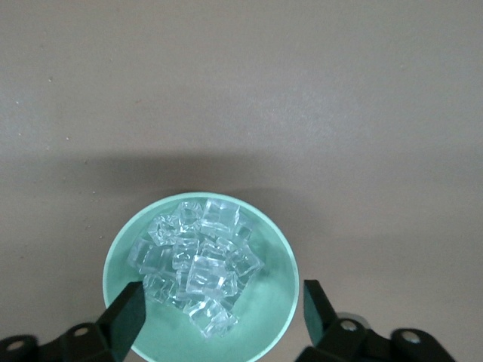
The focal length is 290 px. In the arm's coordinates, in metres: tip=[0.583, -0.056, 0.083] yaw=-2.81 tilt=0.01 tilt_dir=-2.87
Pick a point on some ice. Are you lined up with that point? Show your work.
Ice: at (220, 216)
Where the gripper would land: (227, 248)
Gap right in the picture: about -0.005 m
Gap up in the picture: about 0.028 m
Picture right, in the arm's axes = (cos(yaw), sin(yaw)) = (cos(-2.81), sin(-2.81)) = (-0.946, -0.326)
Picture up, in the arm's axes = (-sin(yaw), cos(yaw)) = (0.326, -0.946)
Move = gap right * picture right + gap up * picture up = -0.005 * (-0.946, -0.326) + 0.028 * (0.326, -0.946) = (0.014, -0.025) m
Goal = tip + move = (0.583, -0.056) + (0.014, -0.025) = (0.597, -0.081) m
Length of the move = sqrt(0.014^2 + (-0.025)^2) = 0.029 m
Lined up (within 0.02 m)? 0.029 >= 0.02, so no
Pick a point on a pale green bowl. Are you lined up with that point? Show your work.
Pale green bowl: at (168, 338)
Where the gripper would land: (227, 248)
Gap right in the picture: about -0.048 m
Gap up in the picture: about -0.071 m
Picture right, in the arm's axes = (cos(yaw), sin(yaw)) = (cos(-2.81), sin(-2.81)) = (-0.946, -0.326)
Picture up, in the arm's axes = (-sin(yaw), cos(yaw)) = (0.326, -0.946)
Move = gap right * picture right + gap up * picture up = -0.048 * (-0.946, -0.326) + (-0.071) * (0.326, -0.946) = (0.022, 0.083) m
Goal = tip + move = (0.583, -0.056) + (0.022, 0.083) = (0.605, 0.027) m
Length of the move = sqrt(0.022^2 + 0.083^2) = 0.086 m
Lined up (within 0.02 m)? 0.086 >= 0.02, so no
